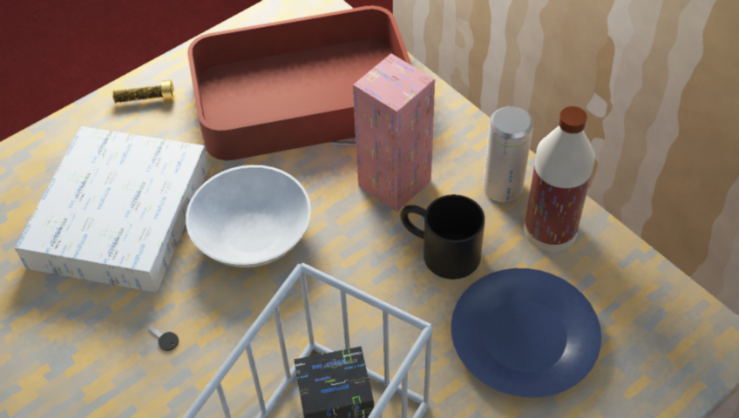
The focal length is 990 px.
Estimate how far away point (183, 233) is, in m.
1.278
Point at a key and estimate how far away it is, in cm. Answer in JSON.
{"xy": [166, 339], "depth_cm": 117.9}
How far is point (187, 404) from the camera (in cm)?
112.9
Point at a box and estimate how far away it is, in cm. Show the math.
Pixel: (335, 385)
Edges: (300, 393), (369, 381)
Span in the image = √((369 − 300)² + (393 − 381)²) = 70 px
Actual span ≈ 7.1 cm
Depth = focal length × actual span / span in the image = 990 × 7.1 / 70 = 100.4 cm
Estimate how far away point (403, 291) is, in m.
1.216
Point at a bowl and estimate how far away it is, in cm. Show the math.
Pixel: (248, 215)
Edges: (186, 216), (309, 216)
Span in the image = 309 − 186 = 123 px
Actual span ≈ 15.5 cm
Depth = focal length × actual span / span in the image = 990 × 15.5 / 123 = 124.8 cm
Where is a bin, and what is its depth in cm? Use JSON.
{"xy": [287, 79], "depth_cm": 144.1}
